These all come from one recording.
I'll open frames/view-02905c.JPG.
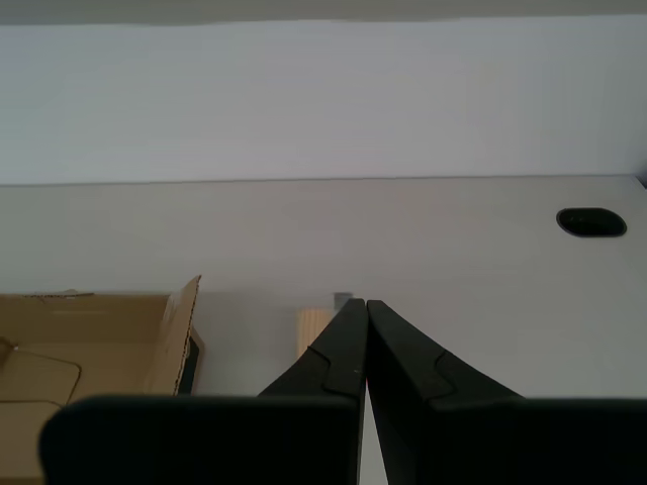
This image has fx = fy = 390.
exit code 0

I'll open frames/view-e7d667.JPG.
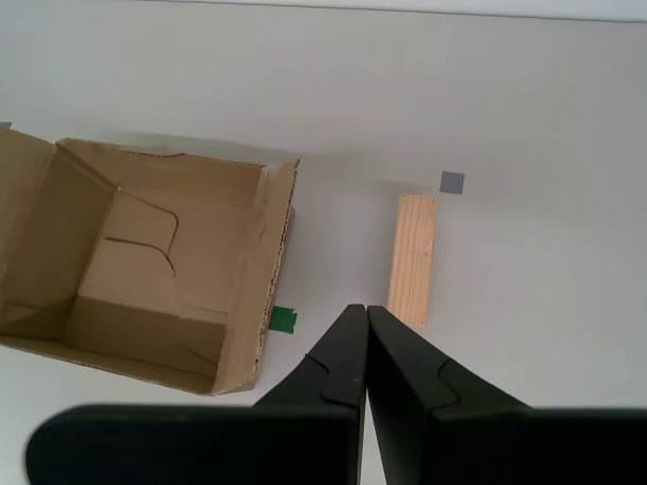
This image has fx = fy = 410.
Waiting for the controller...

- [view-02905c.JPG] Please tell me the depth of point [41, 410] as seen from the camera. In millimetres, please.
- around 413mm
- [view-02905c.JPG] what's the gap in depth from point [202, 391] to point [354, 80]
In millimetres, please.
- around 93mm
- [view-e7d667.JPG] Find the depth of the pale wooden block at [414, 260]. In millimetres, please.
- around 373mm
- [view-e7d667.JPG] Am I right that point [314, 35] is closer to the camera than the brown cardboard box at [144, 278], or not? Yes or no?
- no
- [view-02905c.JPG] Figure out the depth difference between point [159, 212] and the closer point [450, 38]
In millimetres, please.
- around 125mm
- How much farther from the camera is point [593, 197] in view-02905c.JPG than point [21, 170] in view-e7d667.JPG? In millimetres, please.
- 242mm
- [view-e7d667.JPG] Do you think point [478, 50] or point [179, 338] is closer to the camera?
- point [179, 338]
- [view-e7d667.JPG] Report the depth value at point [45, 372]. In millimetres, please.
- around 453mm
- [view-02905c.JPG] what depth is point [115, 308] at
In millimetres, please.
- around 404mm
